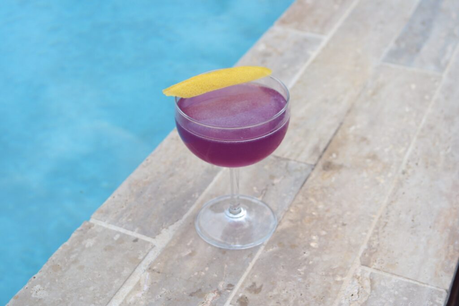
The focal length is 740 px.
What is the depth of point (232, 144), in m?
0.641
